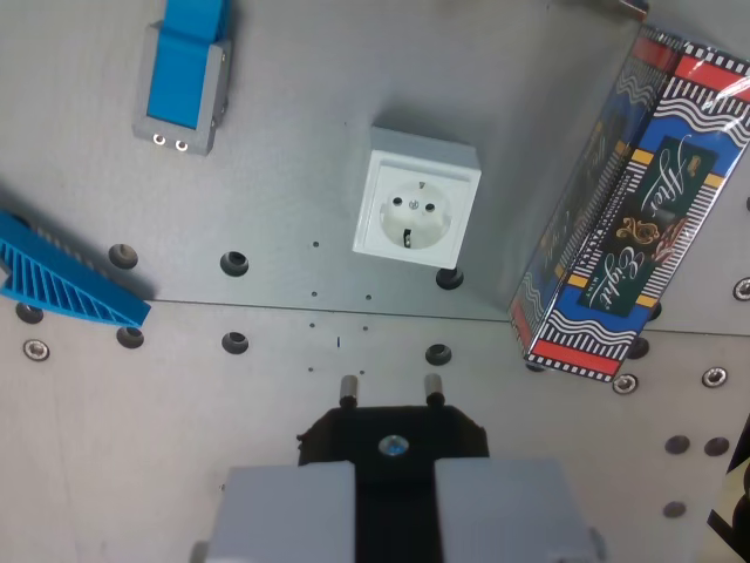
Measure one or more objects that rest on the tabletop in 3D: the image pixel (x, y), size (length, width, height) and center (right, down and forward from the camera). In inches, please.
white power socket: [420, 192]; [2.5, 2.3, 2.0]; [0.9, -2.0, 16.1] in

